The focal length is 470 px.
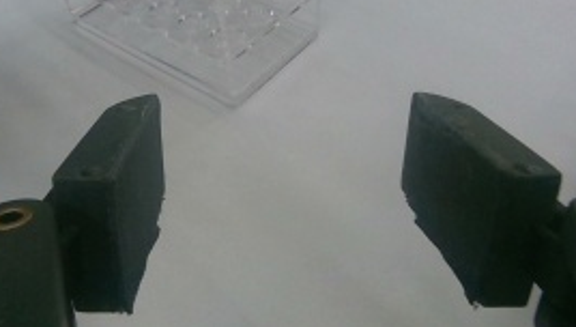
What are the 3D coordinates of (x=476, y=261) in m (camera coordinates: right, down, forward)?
(0.032, 0.017, 0.084)

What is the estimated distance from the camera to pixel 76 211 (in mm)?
71

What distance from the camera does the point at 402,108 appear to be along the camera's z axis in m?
0.252

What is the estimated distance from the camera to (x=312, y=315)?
184 mm

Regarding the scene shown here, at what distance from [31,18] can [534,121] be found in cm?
32.8

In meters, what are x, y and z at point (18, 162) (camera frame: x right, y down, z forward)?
(-0.141, 0.000, 0.233)

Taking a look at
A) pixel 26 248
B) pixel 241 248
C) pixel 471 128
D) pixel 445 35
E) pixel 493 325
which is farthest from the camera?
pixel 445 35

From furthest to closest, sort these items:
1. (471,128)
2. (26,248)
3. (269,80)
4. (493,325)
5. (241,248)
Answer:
(269,80) > (241,248) > (493,325) > (471,128) > (26,248)

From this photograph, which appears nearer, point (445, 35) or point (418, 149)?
point (418, 149)

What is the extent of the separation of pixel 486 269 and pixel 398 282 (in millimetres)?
114

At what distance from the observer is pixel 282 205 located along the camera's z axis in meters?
0.215

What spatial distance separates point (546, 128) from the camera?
0.792ft

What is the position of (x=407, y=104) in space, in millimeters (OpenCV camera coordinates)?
(63, -32, 254)

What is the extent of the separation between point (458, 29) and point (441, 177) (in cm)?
23.2

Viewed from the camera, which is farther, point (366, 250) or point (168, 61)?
point (168, 61)

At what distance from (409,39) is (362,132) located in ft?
0.277

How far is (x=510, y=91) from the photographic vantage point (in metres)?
0.258

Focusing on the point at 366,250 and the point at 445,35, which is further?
the point at 445,35

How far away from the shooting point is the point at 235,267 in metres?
0.196

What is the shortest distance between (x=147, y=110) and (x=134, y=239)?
27mm

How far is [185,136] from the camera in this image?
24.2 centimetres

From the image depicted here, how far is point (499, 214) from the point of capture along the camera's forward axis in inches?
3.07

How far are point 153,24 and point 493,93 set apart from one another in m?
0.191
